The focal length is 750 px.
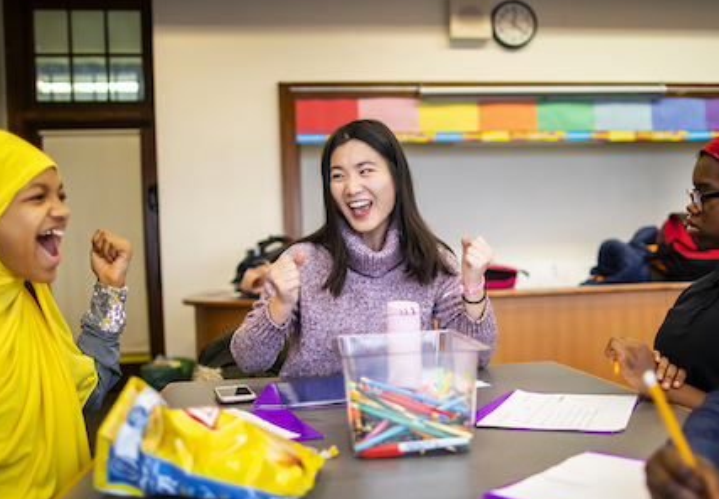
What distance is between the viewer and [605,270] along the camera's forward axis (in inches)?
156

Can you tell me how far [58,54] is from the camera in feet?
17.7

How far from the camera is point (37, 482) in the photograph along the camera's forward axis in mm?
1360

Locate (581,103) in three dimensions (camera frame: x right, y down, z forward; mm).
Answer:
(1351, -885, 4445)

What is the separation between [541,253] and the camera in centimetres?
468

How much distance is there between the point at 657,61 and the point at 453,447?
420 centimetres

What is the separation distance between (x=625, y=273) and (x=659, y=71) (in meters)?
1.51

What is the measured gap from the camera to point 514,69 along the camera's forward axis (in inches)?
177

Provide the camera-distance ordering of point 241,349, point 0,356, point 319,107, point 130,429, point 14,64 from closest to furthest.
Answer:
point 130,429 → point 0,356 → point 241,349 → point 319,107 → point 14,64

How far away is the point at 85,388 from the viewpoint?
1.63m

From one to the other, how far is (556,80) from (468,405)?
12.6ft

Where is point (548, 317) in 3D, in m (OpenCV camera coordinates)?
(0.97, 0.35, 3.74)

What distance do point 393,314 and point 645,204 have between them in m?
3.79

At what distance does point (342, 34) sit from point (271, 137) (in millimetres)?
740

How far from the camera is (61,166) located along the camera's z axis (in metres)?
5.64

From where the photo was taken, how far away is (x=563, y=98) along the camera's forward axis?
174 inches

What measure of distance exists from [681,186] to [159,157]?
3.27 metres

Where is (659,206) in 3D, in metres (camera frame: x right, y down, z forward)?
(1.96, -0.28, 4.72)

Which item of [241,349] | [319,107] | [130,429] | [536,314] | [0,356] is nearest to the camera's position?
[130,429]

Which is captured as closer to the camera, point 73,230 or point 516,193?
point 516,193

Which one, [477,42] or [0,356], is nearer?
[0,356]

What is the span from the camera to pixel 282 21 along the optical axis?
4.49 meters

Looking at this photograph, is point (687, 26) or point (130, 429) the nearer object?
point (130, 429)
